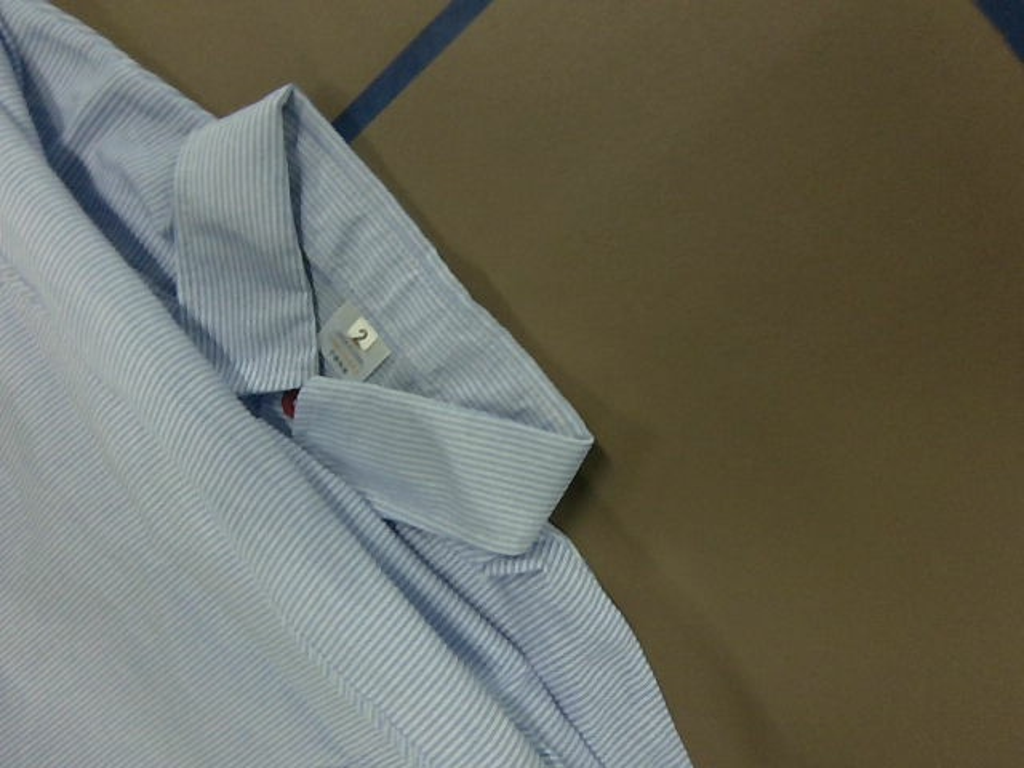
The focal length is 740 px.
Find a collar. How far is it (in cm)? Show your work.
Location: (460, 440)
Opposite edges: (184, 144), (528, 545)
Size in pixels = sqrt((528 - 184)^2 + (545 - 144)^2) = 528 px
Real size: about 19.0 cm
Depth = focal length * real size / size in pixels = 740 * 19.0 / 528 = 26.6 cm
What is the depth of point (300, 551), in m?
0.24
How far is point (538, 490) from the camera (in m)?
0.24
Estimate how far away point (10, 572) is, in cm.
32.7
